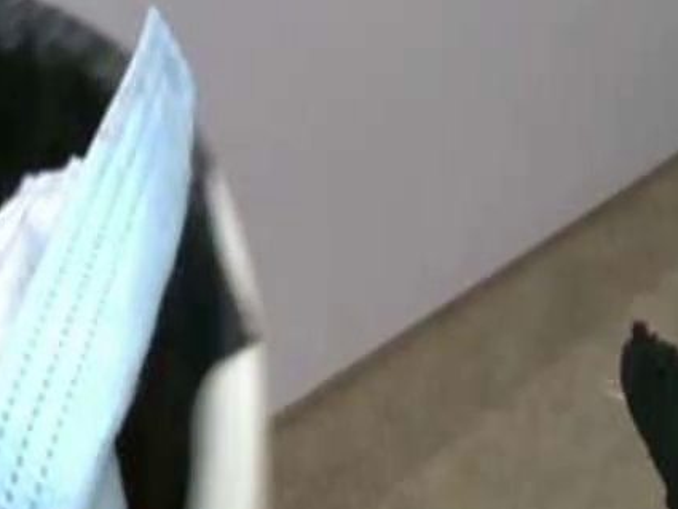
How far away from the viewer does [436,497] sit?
2.477 feet

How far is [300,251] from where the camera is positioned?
2.653ft

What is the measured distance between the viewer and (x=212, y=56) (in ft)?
2.270

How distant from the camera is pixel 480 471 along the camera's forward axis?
0.780 m

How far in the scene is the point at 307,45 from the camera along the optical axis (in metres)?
0.759

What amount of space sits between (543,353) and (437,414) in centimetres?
15.9

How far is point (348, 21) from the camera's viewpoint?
0.786 metres

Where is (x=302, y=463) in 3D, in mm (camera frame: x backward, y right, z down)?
(-789, -39, 161)

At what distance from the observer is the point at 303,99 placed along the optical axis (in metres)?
0.770

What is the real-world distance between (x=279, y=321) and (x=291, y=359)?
0.136 feet

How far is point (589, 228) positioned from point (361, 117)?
473 millimetres

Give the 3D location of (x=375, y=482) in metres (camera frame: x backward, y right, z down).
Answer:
(-0.768, 0.034, 0.170)

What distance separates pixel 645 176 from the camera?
4.077ft

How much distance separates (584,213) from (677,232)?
123 mm

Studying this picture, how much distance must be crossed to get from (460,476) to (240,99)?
34.8cm

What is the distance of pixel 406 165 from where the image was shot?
0.884m

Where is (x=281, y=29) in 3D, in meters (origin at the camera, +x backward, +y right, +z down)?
(-0.736, -0.056, -0.154)
